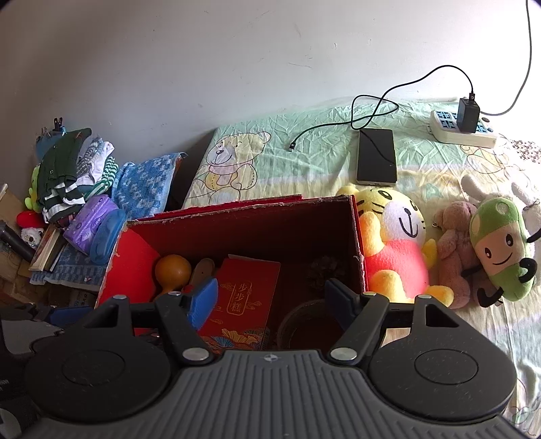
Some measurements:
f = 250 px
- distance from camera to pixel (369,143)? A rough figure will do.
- About 18 in.
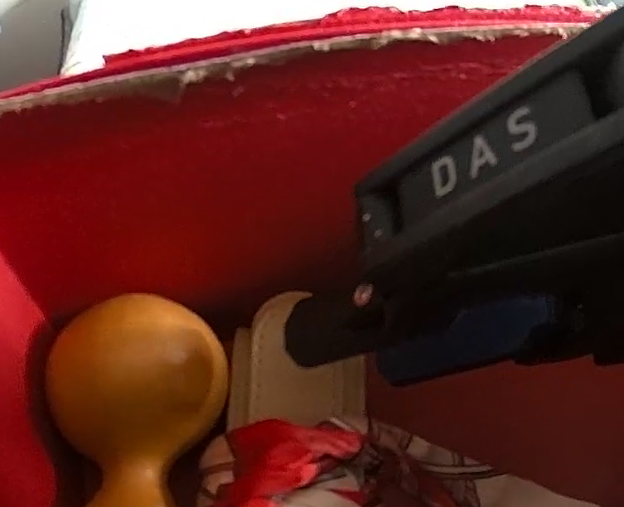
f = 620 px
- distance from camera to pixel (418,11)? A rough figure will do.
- About 5 in.
